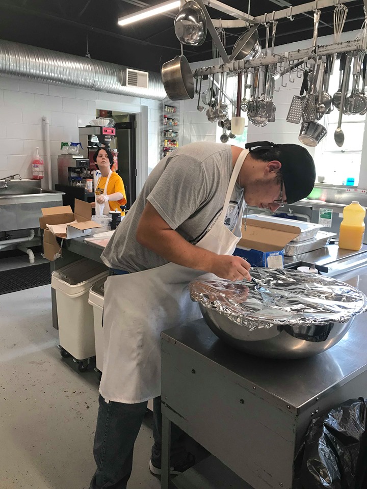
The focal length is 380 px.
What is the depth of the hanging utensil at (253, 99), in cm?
296.1
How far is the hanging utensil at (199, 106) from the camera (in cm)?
345.9
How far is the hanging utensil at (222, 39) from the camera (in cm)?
258.8
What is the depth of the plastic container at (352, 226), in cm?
218.9
